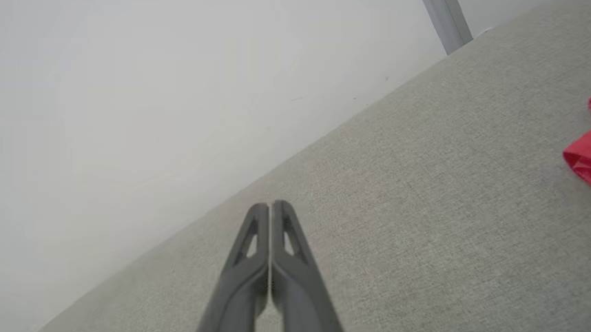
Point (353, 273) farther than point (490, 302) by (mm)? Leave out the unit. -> 59
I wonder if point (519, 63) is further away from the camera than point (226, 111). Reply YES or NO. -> NO.
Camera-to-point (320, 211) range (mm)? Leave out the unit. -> 328
